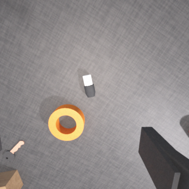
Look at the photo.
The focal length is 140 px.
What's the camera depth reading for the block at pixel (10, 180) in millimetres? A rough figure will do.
~232 mm

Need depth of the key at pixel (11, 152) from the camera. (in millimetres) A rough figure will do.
~240 mm

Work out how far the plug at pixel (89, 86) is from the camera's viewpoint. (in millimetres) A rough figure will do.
~200 mm

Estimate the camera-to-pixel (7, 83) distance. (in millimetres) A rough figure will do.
~213 mm

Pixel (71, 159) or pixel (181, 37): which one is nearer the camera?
Pixel (181, 37)

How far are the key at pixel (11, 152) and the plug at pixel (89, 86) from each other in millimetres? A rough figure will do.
~184 mm

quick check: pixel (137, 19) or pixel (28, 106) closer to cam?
Pixel (137, 19)

